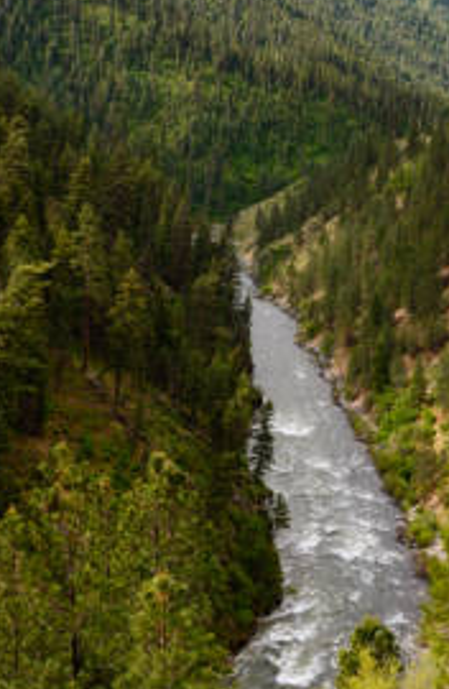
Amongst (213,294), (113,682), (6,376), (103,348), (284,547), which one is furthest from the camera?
(213,294)

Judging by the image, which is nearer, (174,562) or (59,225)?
(174,562)

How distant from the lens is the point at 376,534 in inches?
2144

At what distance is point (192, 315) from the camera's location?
75.2m

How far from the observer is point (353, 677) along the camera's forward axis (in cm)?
2841

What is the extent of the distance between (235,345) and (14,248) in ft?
108

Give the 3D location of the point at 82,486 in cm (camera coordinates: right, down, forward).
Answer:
(-437, 430, 2481)

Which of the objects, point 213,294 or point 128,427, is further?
point 213,294

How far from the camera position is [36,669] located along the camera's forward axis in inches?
795

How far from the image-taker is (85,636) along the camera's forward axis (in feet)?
70.9

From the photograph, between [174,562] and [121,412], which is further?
[121,412]

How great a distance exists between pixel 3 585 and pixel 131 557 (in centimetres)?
413

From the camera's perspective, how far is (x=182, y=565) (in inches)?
1047

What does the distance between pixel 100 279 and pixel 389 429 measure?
31.4 meters

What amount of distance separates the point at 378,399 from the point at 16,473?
139ft

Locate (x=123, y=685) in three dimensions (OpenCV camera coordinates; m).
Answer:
(-2.49, 8.93, 21.69)

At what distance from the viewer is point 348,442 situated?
72.4 metres

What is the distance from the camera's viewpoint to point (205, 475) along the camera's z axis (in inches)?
2039

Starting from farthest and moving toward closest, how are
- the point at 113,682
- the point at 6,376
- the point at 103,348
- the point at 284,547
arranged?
the point at 103,348 > the point at 284,547 > the point at 6,376 > the point at 113,682

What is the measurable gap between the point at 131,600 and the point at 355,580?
2933 centimetres

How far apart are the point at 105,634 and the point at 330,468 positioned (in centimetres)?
4646

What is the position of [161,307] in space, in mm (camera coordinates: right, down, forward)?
(-5573, -3863, 67287)

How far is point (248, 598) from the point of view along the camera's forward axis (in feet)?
152
